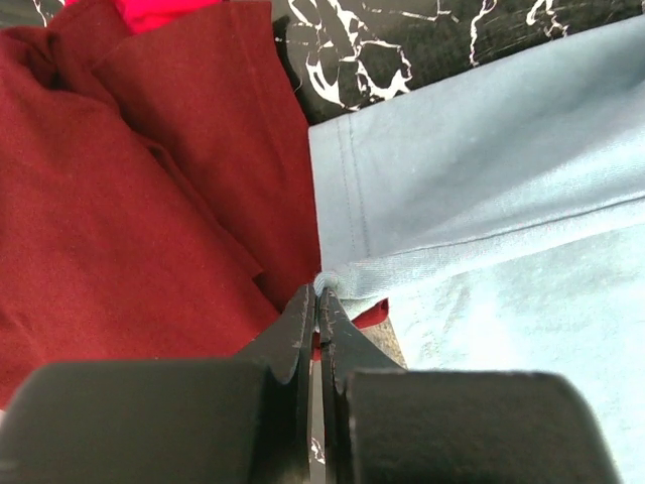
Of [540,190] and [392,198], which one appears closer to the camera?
[540,190]

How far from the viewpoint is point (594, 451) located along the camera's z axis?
3.0 centimetres

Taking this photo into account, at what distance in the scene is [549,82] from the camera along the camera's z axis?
18.2cm

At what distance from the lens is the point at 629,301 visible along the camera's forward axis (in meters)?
0.214

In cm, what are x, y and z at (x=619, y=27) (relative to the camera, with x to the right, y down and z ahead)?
(13.4, -9.9, 17.7)

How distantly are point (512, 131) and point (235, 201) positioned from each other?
13.5 centimetres

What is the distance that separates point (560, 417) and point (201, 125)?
19.0cm

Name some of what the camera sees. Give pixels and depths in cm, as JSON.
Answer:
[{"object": "maroon shirt", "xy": [122, 203], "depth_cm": 17.5}]

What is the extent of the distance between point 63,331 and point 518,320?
25.0 cm

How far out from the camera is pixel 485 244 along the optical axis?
0.470 feet

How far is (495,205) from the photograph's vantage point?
0.152 metres

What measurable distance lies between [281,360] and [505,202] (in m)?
0.115

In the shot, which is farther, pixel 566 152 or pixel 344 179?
pixel 344 179

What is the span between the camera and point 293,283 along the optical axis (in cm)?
18.2

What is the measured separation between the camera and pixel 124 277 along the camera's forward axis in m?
0.183

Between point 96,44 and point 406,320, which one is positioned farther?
point 406,320

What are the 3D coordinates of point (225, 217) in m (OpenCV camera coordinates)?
(-0.047, -0.013, 0.186)

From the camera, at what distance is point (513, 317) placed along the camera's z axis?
0.231 metres
